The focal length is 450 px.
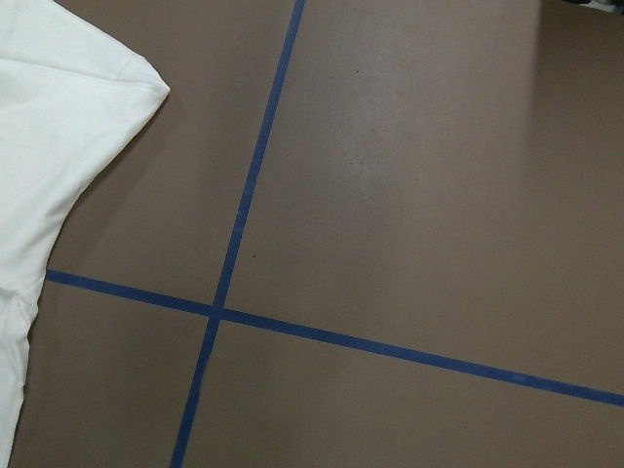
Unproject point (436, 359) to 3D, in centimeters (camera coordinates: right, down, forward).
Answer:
(11.0, 11.4, 40.5)

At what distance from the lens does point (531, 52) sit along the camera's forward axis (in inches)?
18.54

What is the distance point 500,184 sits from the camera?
440mm

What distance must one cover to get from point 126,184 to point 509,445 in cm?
41.8

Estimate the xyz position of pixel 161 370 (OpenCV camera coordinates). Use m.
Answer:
(-0.132, 0.121, 0.393)

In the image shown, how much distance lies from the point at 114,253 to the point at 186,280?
0.071 meters

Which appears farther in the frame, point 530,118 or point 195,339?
point 530,118

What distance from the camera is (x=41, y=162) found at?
42.3 centimetres

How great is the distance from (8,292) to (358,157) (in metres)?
0.337

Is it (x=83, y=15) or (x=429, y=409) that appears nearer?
(x=429, y=409)

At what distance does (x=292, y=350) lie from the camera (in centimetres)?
40.1

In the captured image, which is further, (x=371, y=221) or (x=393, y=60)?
(x=393, y=60)

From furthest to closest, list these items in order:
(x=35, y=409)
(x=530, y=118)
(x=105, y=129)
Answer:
(x=530, y=118), (x=105, y=129), (x=35, y=409)

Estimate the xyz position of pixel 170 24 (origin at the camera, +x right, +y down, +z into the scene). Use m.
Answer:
(-0.146, -0.213, 0.461)

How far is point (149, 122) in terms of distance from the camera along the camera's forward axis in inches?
17.28

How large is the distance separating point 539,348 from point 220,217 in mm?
316

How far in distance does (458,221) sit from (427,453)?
0.688ft

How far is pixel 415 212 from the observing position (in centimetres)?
43.1

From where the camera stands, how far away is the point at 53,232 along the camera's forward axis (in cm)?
40.2

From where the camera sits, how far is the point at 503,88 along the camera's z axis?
461 millimetres

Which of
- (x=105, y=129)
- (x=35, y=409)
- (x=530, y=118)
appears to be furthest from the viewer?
(x=530, y=118)

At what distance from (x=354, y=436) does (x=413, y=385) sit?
0.068 m

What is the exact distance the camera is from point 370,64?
1.511ft
